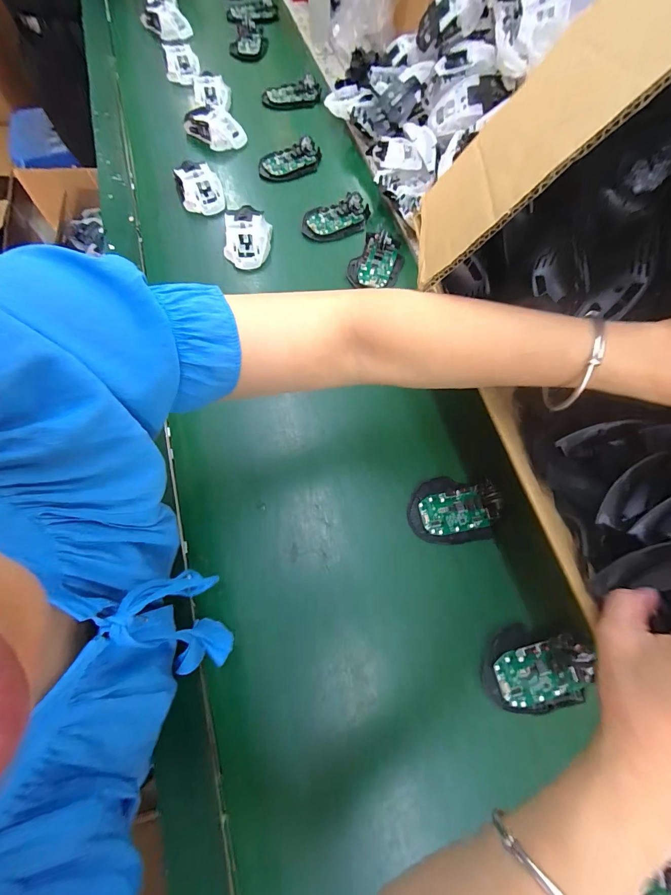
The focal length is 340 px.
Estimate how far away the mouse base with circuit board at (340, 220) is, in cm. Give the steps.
Endpoints: (303, 234), (369, 205)
Physical size ≈ 11.6 cm
Size in pixels = √((369 − 303)² + (234 − 205)²) = 72 px
Distance = focal length × physical size ÷ size in pixels = 340 × 11.6 ÷ 72 = 54.8 cm
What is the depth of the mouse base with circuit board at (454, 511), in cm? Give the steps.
Endpoints: (407, 511), (501, 511)
Physical size ≈ 10.7 cm
Size in pixels = 501 − 407 = 94 px
Distance = focal length × physical size ÷ size in pixels = 340 × 10.7 ÷ 94 = 38.7 cm
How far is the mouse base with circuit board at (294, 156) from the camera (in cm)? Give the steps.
Endpoints: (260, 177), (319, 148)
Physical size ≈ 11.5 cm
Size in pixels = √((319 − 260)² + (177 − 148)²) = 66 px
Distance = focal length × physical size ÷ size in pixels = 340 × 11.5 ÷ 66 = 59.2 cm
